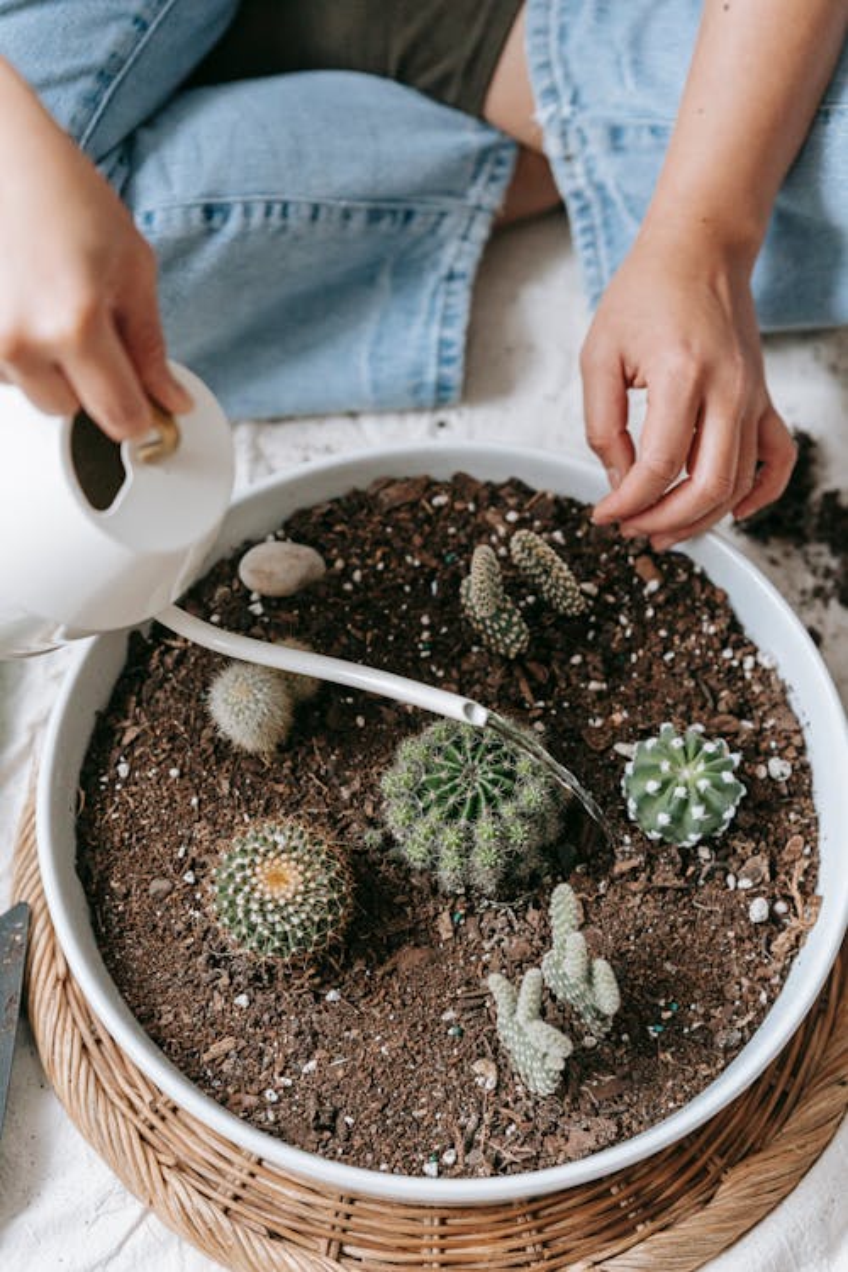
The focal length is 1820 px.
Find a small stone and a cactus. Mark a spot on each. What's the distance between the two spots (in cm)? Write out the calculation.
Small stone: pixel (280, 569), depth ≈ 85.2 cm
Cactus: pixel (470, 808), depth ≈ 77.6 cm
Difference across the image ≈ 13.6 cm
Depth difference = 85.2 - 77.6 = 7.6 cm
Total distance = √(difference across the image² + depth difference²) = √(13.6² + 7.6²) = 15.6 cm
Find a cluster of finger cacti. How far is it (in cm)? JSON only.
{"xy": [567, 987], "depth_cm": 74.5}
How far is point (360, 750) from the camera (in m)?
0.839
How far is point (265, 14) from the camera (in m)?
1.004
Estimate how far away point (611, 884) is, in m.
0.811
